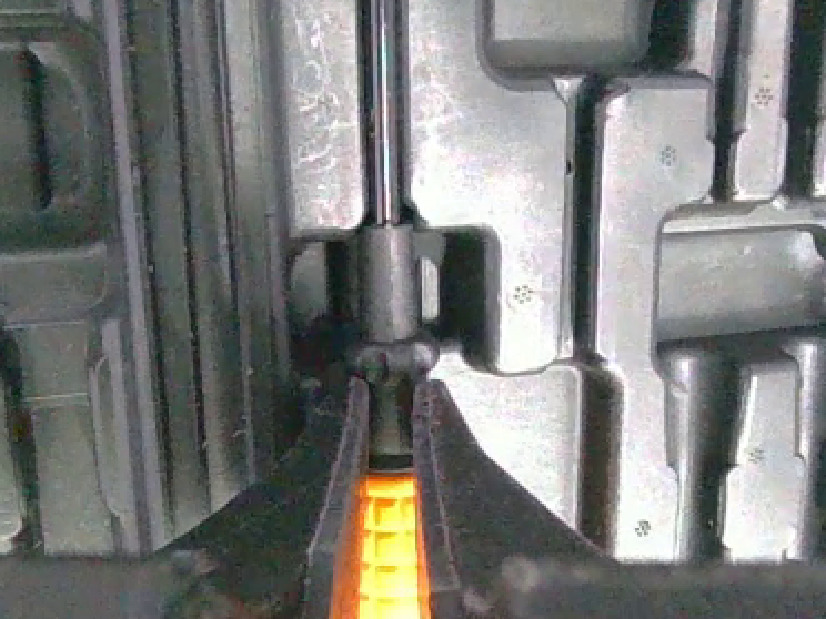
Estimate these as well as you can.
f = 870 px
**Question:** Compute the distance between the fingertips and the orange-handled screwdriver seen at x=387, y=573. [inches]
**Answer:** Distance is 1.2 in.

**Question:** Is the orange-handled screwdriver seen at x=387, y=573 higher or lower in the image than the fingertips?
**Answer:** In the image, the orange-handled screwdriver seen at x=387, y=573 appears lower than the fingertips.

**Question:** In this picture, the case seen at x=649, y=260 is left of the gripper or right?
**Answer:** It's right for the case seen at x=649, y=260.

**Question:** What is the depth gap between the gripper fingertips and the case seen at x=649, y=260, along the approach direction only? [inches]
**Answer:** Still 0.9 in.

